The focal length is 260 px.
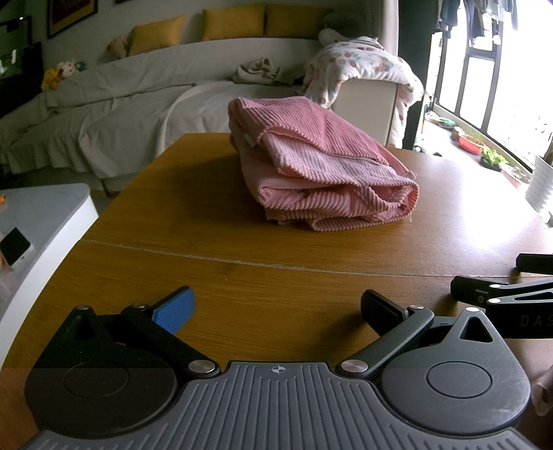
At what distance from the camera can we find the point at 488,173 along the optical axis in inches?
13.51

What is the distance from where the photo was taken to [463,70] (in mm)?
2220

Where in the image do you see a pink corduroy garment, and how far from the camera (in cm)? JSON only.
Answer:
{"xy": [321, 167], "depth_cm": 19.4}

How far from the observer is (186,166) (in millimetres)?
300

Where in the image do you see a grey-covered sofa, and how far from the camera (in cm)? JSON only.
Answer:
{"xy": [120, 104], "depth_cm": 106.8}

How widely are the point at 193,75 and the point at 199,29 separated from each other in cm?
38.4

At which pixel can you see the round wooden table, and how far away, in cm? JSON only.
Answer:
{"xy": [242, 249], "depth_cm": 19.3}

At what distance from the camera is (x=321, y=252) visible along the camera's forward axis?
7.59 inches

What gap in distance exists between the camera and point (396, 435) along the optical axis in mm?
38

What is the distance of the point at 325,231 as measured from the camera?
211mm

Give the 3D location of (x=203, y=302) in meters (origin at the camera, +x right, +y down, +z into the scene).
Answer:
(-0.047, 0.045, 0.156)

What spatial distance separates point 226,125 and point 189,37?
103.7 cm

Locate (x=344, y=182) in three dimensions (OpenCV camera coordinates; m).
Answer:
(0.050, -0.035, 0.188)

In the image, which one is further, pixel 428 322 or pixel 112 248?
pixel 112 248

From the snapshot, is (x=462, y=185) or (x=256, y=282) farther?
(x=462, y=185)

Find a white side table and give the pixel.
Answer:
(41, 221)

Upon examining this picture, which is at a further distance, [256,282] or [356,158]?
[356,158]

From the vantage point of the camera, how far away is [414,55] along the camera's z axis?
987mm

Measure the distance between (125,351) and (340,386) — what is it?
0.198 feet

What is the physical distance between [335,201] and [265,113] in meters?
0.098

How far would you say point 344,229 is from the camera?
0.702 feet
